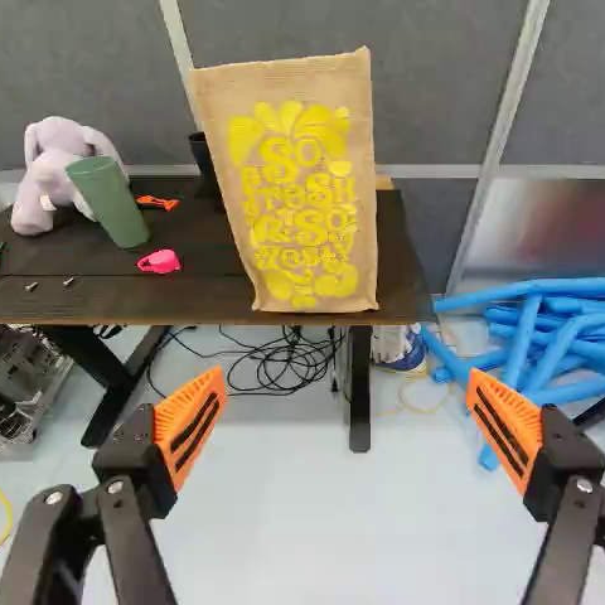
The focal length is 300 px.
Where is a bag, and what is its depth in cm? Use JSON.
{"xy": [286, 122], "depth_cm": 35.4}
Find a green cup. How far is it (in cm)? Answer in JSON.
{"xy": [98, 177], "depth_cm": 54.4}
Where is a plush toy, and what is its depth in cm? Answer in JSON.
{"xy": [56, 141], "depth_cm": 69.6}
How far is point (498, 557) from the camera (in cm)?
78.2
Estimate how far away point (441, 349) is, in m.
1.12
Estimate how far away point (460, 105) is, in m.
0.90
